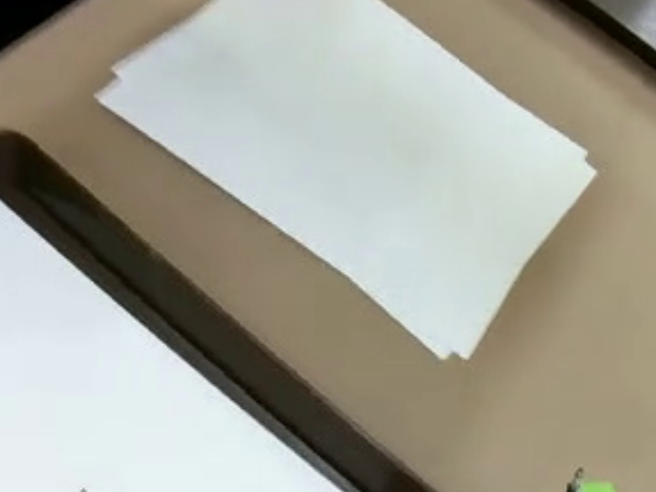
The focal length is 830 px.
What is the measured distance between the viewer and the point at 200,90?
55.7cm

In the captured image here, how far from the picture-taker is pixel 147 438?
42.9cm

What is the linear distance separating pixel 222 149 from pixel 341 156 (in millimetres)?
80

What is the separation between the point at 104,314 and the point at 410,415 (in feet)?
0.612

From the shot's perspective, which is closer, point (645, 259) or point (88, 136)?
point (88, 136)

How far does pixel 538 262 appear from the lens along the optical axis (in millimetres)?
551

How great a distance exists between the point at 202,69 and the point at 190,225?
0.126m

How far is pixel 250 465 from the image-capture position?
1.426ft

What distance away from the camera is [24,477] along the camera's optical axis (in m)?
0.402

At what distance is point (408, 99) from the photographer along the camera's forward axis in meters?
0.593

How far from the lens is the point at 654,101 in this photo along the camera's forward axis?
2.159 feet

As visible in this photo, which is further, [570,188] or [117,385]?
[570,188]

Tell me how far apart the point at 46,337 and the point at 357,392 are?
0.594 feet

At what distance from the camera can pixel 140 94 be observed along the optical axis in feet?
1.784

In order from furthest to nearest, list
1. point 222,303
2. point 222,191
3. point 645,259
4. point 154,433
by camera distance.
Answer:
point 645,259
point 222,191
point 222,303
point 154,433

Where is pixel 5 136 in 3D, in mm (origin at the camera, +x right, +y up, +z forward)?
(-195, 67, 472)

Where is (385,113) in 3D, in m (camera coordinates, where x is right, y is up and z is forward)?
(0.041, 0.094, 0.582)

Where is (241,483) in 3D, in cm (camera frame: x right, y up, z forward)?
(-4.6, -12.7, 42.9)

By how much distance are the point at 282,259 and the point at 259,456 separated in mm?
127

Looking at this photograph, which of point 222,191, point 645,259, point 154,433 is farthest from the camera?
point 645,259

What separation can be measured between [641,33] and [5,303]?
0.574m

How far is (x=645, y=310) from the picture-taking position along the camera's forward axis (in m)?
0.553

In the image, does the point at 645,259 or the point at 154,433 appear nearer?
the point at 154,433
